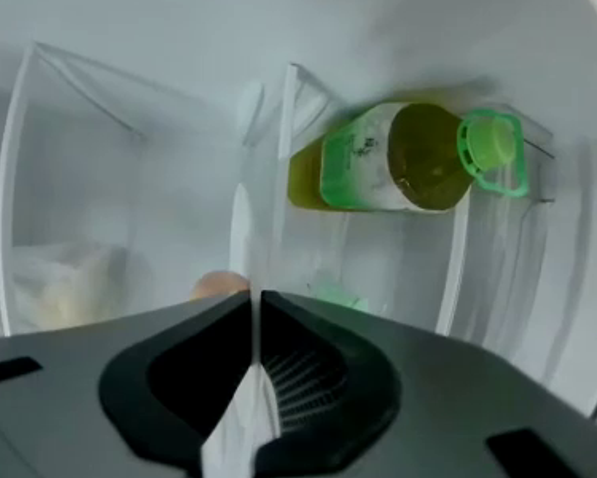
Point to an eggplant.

I can't tell, because I don't see any eggplant.

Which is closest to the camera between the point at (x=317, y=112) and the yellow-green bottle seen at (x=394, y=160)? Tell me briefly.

That would be the yellow-green bottle seen at (x=394, y=160).

